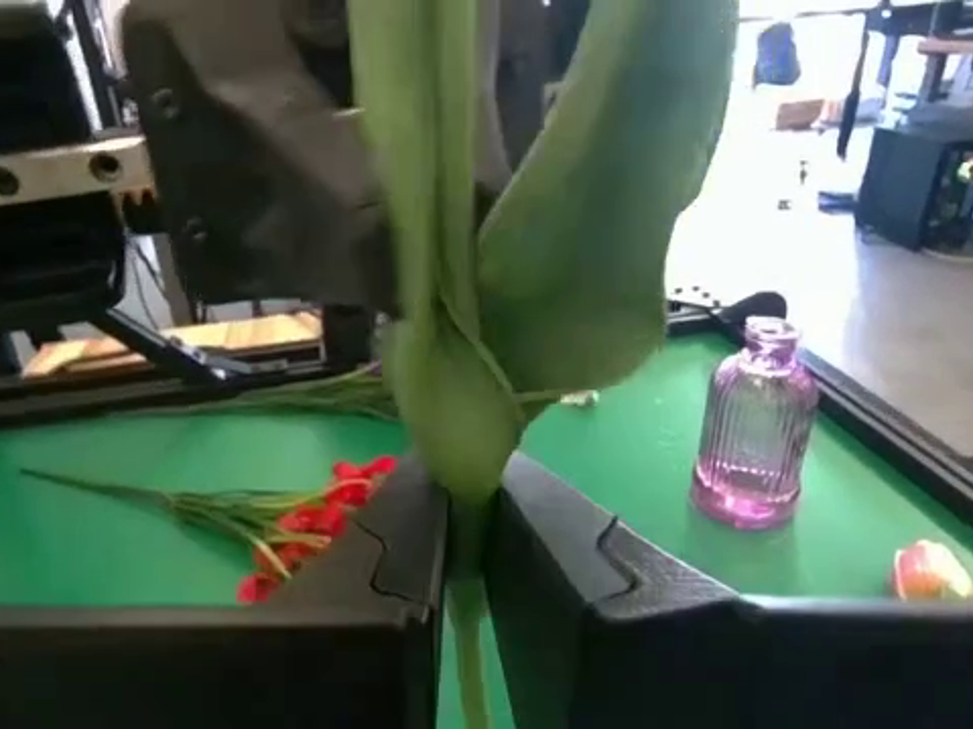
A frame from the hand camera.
* **the pink bottle tip-to-tip length:** 0.132 metres
* **the pink bottle depth from viewpoint:** 0.390 metres
